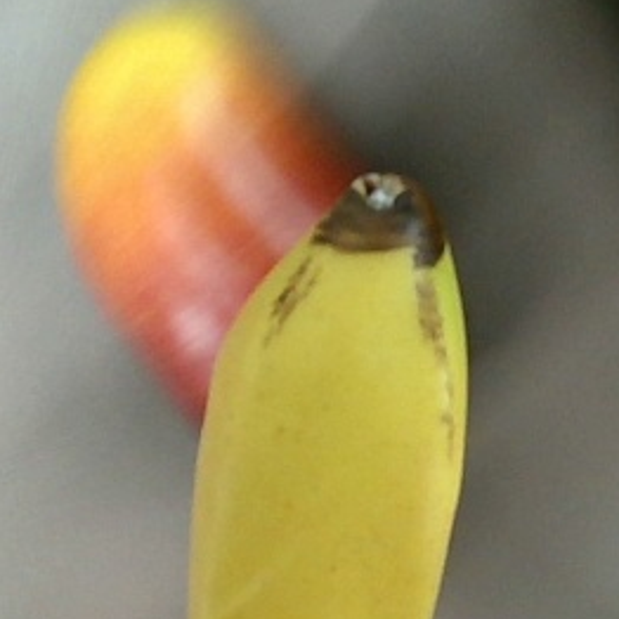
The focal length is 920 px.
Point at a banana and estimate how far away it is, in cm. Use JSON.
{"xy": [329, 461], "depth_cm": 11.6}
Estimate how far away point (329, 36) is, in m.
0.22
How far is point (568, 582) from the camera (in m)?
0.30
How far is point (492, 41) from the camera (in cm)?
22.7
